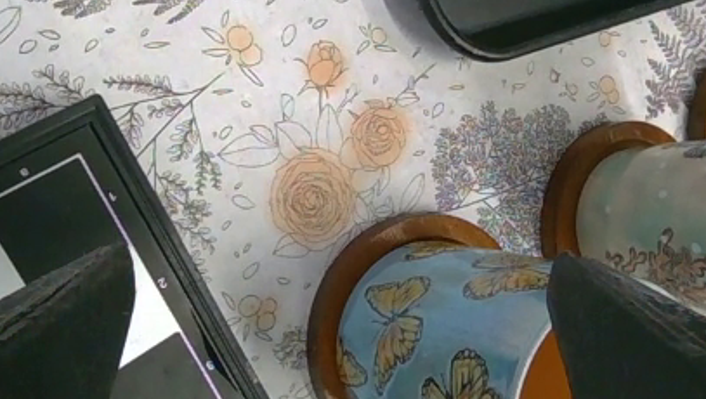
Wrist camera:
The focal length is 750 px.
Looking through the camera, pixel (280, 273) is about 30.8 cm away.
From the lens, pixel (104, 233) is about 25.5 cm away.
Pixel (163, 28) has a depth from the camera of 28.1 cm.
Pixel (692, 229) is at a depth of 30.6 cm.
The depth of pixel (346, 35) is 31.8 cm.
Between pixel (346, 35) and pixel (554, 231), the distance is 14.2 cm.
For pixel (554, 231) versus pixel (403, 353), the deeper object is pixel (554, 231).
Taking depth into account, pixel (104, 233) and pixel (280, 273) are 7.9 cm apart.
